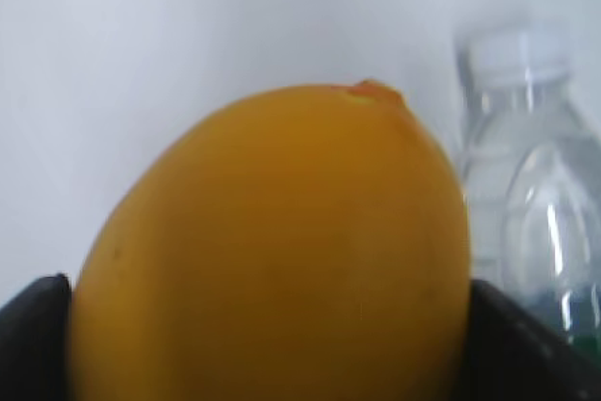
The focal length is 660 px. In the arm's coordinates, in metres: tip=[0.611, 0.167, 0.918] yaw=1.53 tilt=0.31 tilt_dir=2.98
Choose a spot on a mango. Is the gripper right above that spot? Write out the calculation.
Mango: at (272, 295)
Spot straight below the gripper: (257, 324)
Error right in the image ~ 0.000 m
Error up in the image ~ 0.014 m
Image right, in the arm's axes = (cos(yaw), sin(yaw)) = (cos(1.53), sin(1.53)) = (0.041, 0.999)
Image up, in the arm's axes = (-sin(yaw), cos(yaw)) = (-0.999, 0.041)
Move = error right * image right + error up * image up = 0.000 * (0.041, 0.999) + 0.014 * (-0.999, 0.041) = (-0.014, 0.001) m
New position = tip + move = (0.611, 0.167) + (-0.014, 0.001) = (0.597, 0.168) m
Distance to move = sqrt((-0.014)**2 + 0.001**2) = 0.014 m
Lined up (within 0.02 m)? 0.014 < 0.02, so yes
